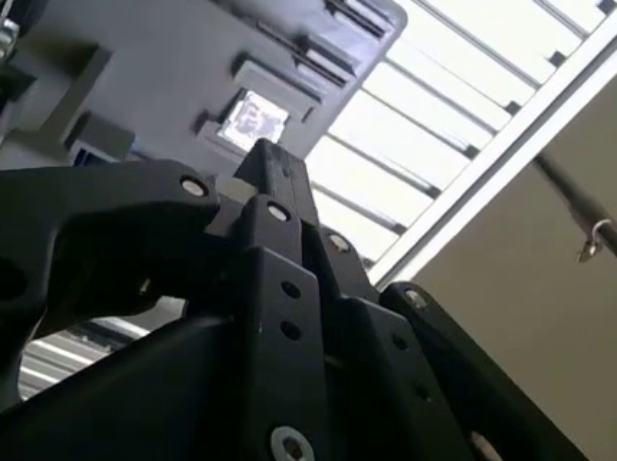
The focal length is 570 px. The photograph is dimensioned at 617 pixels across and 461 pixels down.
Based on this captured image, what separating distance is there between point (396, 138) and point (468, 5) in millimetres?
96

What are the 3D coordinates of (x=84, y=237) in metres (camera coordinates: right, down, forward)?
(-0.036, 0.001, 0.089)

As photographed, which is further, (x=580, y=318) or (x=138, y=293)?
(x=580, y=318)

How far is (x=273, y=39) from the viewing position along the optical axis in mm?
336

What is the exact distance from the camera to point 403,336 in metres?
0.097

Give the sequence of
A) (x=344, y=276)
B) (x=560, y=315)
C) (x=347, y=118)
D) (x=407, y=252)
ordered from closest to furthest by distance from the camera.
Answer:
(x=344, y=276), (x=347, y=118), (x=407, y=252), (x=560, y=315)

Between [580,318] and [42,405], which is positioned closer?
[42,405]

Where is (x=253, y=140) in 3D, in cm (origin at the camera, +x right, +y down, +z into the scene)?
(-3.6, -5.9, 36.6)

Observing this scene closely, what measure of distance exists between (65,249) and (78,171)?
15 millimetres

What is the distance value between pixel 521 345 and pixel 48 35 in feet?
4.299

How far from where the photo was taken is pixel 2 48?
0.858 feet

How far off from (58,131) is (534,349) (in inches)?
54.06

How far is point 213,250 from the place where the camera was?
11.4 cm

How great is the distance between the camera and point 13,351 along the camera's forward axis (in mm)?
68

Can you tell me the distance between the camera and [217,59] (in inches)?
13.41

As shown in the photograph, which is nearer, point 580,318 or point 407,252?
point 407,252

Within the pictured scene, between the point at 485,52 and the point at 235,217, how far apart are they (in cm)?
29.7

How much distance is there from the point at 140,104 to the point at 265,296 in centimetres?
29.8

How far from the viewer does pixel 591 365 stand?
1488 mm

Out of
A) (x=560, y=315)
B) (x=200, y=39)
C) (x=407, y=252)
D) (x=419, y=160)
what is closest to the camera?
(x=200, y=39)

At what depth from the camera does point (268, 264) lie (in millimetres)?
97

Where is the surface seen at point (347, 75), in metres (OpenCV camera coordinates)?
(0.024, -0.097, 0.353)

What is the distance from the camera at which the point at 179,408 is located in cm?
7.1
